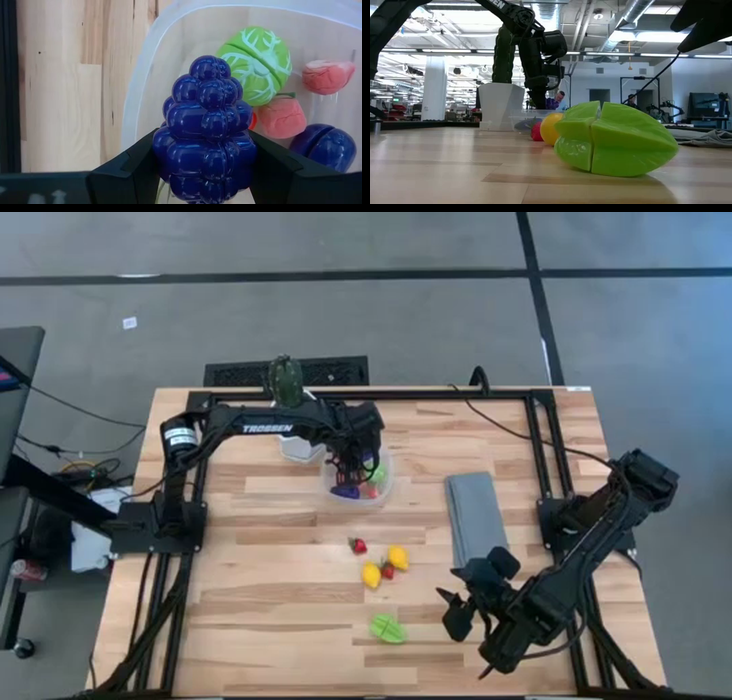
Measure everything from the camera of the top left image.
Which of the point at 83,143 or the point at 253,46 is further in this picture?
the point at 83,143

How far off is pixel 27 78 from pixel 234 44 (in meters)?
0.210

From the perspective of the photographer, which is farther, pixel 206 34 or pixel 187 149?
pixel 206 34

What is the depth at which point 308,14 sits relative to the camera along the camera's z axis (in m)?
0.143

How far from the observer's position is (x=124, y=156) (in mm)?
70

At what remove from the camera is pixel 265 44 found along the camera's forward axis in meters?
0.105

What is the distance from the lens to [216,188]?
71mm

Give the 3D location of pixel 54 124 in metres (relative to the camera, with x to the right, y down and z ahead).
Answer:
(-0.133, 0.021, 0.188)

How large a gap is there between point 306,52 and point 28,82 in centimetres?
26.5

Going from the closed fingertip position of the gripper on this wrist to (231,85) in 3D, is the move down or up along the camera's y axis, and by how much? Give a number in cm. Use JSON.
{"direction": "up", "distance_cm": 2.7}

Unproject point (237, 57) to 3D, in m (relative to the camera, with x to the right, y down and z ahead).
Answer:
(0.032, -0.028, 0.109)

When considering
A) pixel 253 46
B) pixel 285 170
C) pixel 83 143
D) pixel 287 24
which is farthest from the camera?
pixel 83 143

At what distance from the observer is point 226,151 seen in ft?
0.236

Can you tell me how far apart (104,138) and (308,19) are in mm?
206

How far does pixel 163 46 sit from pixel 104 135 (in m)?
0.104

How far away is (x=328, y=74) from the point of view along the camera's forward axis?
11.8 centimetres

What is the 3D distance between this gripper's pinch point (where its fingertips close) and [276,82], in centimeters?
5.6

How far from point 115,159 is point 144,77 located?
0.360 ft

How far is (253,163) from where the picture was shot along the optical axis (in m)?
0.086

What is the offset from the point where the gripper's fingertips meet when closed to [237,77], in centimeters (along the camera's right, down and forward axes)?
(2.3, -3.5, 0.1)

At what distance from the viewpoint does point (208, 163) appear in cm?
6.9

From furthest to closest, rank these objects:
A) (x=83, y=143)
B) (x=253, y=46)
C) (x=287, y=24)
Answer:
(x=83, y=143)
(x=287, y=24)
(x=253, y=46)

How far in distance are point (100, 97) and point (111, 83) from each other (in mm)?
18

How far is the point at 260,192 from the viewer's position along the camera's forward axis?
81 mm

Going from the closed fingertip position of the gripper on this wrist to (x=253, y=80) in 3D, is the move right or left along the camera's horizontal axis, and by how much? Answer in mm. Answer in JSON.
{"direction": "right", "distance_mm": 32}

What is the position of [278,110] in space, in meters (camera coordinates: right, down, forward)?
(0.065, 0.005, 0.124)

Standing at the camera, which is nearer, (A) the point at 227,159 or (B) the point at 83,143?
(A) the point at 227,159
